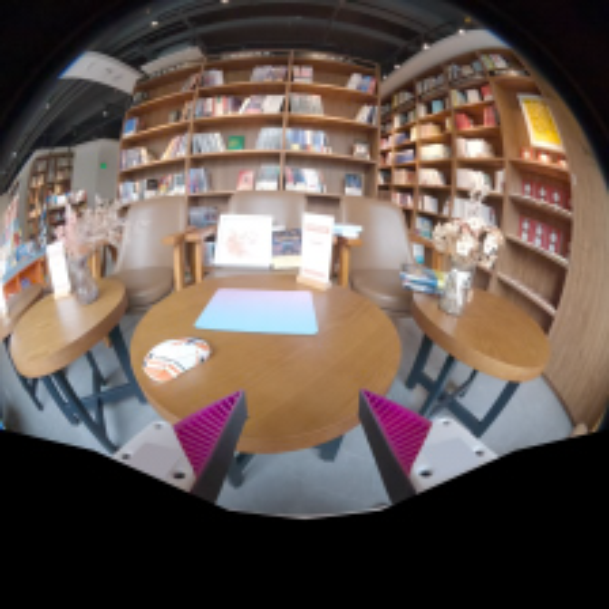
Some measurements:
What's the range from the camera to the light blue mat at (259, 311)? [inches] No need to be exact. 21
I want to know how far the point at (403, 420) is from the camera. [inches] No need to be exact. 4
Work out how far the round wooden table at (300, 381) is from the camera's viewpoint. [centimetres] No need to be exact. 35
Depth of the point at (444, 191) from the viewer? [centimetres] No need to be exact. 237
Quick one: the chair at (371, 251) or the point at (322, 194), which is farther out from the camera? point at (322, 194)
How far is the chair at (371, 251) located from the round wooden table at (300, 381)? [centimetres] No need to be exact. 110
